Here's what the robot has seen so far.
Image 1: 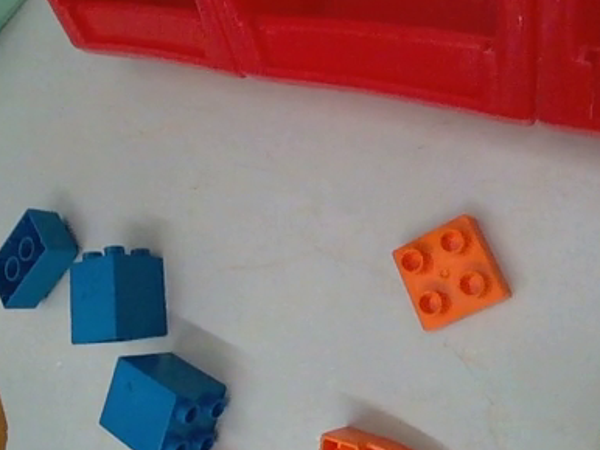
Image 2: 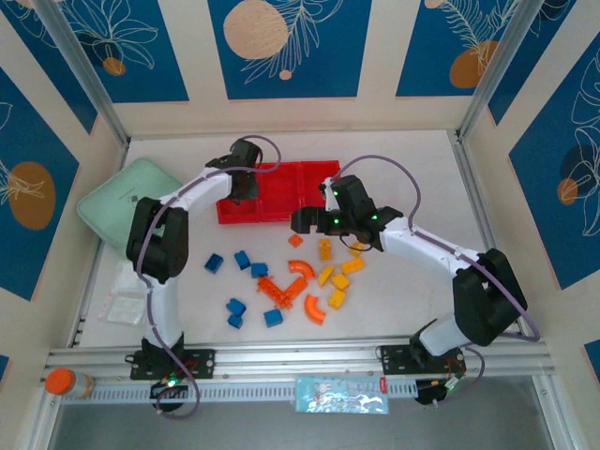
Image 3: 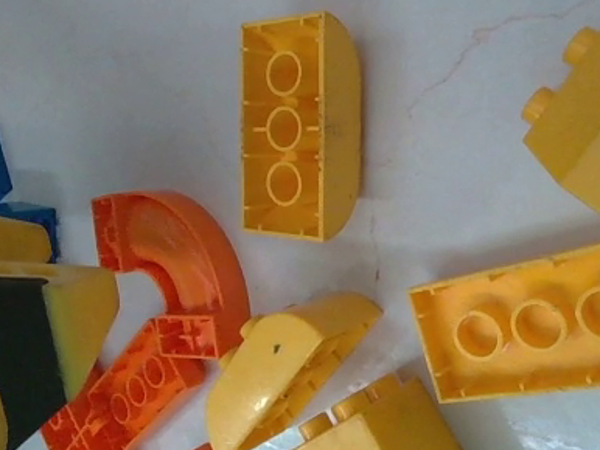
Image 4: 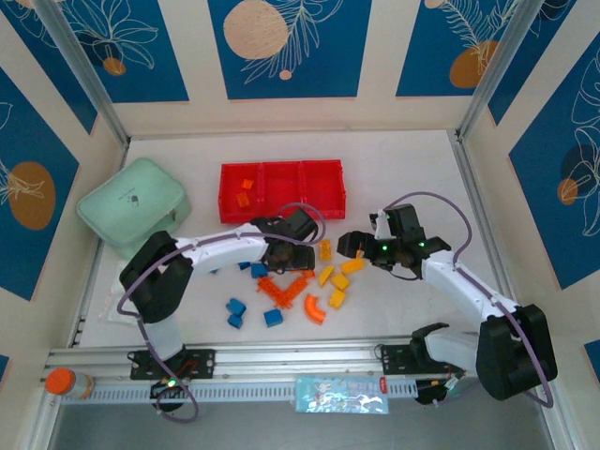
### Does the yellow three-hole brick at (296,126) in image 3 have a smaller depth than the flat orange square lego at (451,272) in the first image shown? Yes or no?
yes

